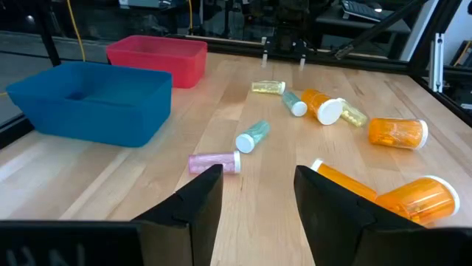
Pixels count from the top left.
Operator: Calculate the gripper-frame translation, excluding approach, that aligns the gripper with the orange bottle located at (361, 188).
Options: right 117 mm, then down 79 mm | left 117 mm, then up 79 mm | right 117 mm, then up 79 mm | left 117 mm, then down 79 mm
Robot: right 117 mm, then down 79 mm
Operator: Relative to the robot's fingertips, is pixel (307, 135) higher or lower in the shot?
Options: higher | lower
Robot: higher
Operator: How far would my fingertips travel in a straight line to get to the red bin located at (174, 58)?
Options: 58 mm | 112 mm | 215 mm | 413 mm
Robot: 413 mm
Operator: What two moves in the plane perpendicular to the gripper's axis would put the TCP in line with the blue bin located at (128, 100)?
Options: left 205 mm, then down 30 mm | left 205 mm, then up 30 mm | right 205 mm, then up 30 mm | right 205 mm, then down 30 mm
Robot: left 205 mm, then down 30 mm
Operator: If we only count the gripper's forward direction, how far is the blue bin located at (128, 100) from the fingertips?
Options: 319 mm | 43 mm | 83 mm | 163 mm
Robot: 319 mm
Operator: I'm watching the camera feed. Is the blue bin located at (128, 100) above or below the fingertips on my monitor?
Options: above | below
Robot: above
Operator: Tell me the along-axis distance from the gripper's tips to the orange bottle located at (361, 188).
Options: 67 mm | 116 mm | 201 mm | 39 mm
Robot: 116 mm
